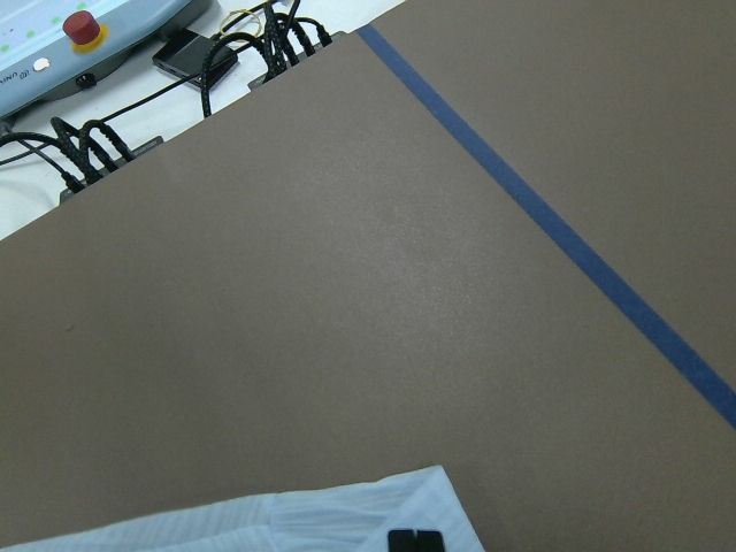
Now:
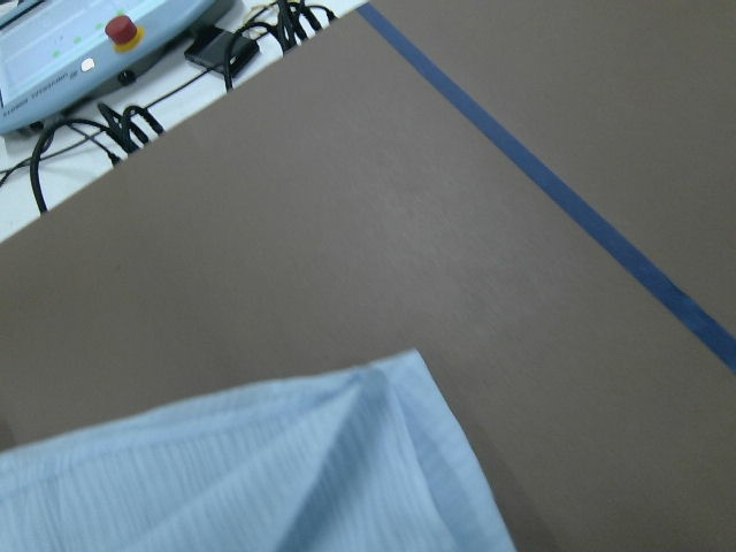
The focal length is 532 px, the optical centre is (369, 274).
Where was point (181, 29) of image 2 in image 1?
[149, 31]
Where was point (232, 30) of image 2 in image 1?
[208, 35]
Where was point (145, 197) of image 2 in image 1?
[106, 239]
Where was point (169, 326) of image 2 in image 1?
[133, 405]
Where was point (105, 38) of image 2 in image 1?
[62, 35]
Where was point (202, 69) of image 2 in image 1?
[174, 78]
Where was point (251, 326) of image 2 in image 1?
[234, 412]
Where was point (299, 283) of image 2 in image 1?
[292, 361]
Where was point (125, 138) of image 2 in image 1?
[84, 160]
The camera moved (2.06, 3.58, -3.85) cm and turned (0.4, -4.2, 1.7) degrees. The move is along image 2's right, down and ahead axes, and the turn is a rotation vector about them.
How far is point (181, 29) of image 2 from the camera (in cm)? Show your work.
Same point in image 1: (149, 31)
Lens distortion: small
With the camera's turn undone = (149, 31) rotated by (-0.4, 4.2, -1.7) degrees = (187, 48)
Parallax in y = 48 - 29 = 19 px
Pixels from centre = 48 - 274 = -226 px
Depth = (focal length * move down - pixels from centre * move ahead) / parallax = (532 * 3.58 - (-226) * (-3.85)) / 19 = (1904.56 - 870.1) / 19 = 1034.46 / 19 = 54.4 cm
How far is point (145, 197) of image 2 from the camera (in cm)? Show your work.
Same point in image 1: (106, 239)
Lens distortion: small
With the camera's turn undone = (106, 239) rotated by (-0.4, 4.2, -1.7) degrees = (152, 251)
Parallax in y = 251 - 197 = 54 px
Pixels from centre = 251 - 274 = -23 px
Depth = (focal length * move down - pixels from centre * move ahead) / parallax = (532 * 3.58 - (-23) * (-3.85)) / 54 = (1904.56 - 88.55) / 54 = 1816.01 / 54 = 33.6 cm
